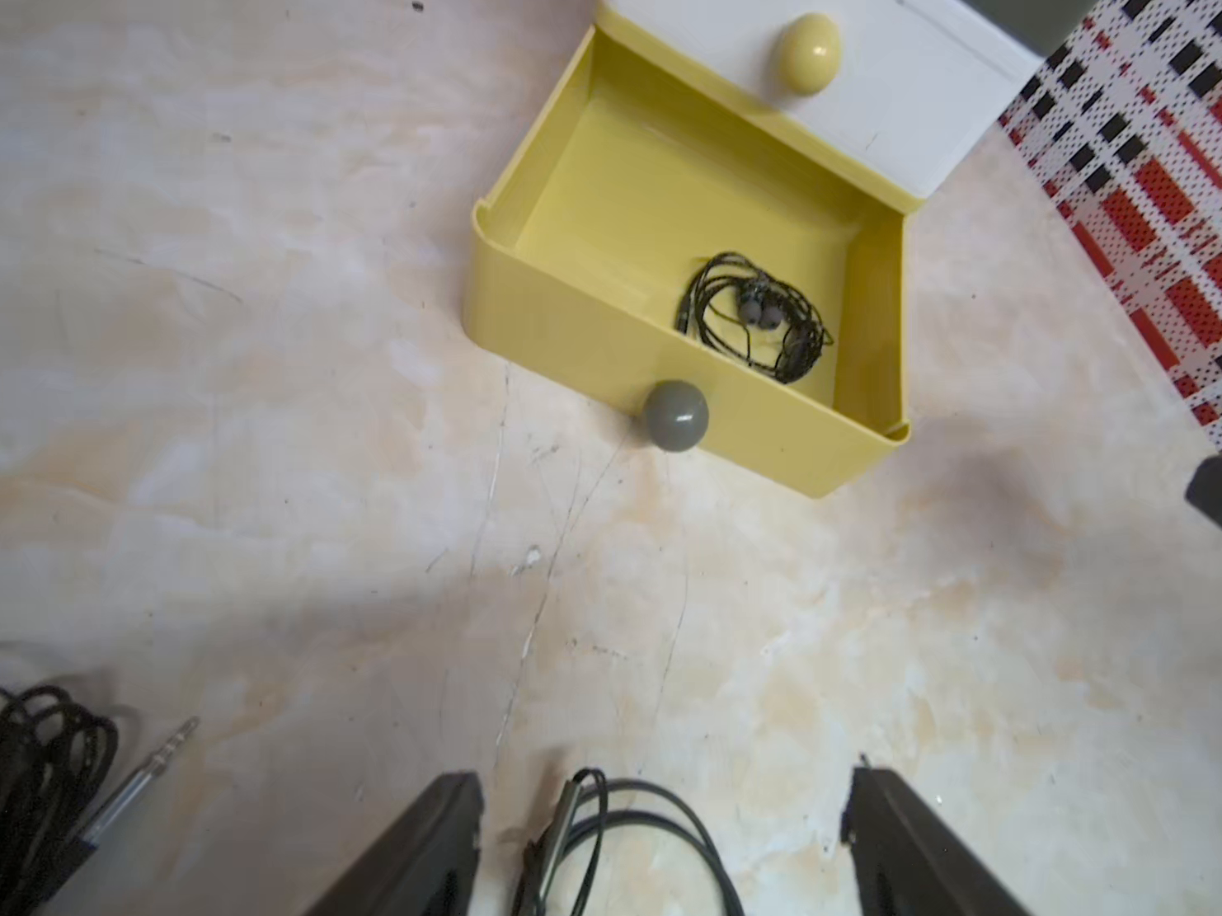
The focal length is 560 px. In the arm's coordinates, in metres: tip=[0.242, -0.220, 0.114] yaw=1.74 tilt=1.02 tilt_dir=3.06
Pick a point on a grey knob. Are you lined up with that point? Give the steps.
Grey knob: at (674, 406)
Spot straight below the gripper: (537, 803)
Error right in the image ~ 0.034 m
Error up in the image ~ 0.134 m
Image right, in the arm's axes = (cos(yaw), sin(yaw)) = (cos(1.74), sin(1.74)) = (-0.168, 0.986)
Image up, in the arm's axes = (-sin(yaw), cos(yaw)) = (-0.986, -0.168)
Move = error right * image right + error up * image up = 0.034 * (-0.168, 0.986) + 0.134 * (-0.986, -0.168) = (-0.138, 0.011) m
Target = tip + move = (0.242, -0.220) + (-0.138, 0.011) = (0.104, -0.209) m
Distance to move = sqrt((-0.138)**2 + 0.011**2) = 0.138 m
Lined up (within 0.02 m)? 0.138 >= 0.02, so no
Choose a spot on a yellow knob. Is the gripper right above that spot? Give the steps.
Yellow knob: at (811, 43)
Spot straight below the gripper: (537, 803)
Error right in the image ~ 0.067 m
Error up in the image ~ 0.271 m
Image right, in the arm's axes = (cos(yaw), sin(yaw)) = (cos(1.74), sin(1.74)) = (-0.168, 0.986)
Image up, in the arm's axes = (-sin(yaw), cos(yaw)) = (-0.986, -0.168)
Move = error right * image right + error up * image up = 0.067 * (-0.168, 0.986) + 0.271 * (-0.986, -0.168) = (-0.278, 0.021) m
Target = tip + move = (0.242, -0.220) + (-0.278, 0.021) = (-0.036, -0.199) m
Distance to move = sqrt((-0.278)**2 + 0.021**2) = 0.279 m
Lined up (within 0.02 m)? 0.279 >= 0.02, so no
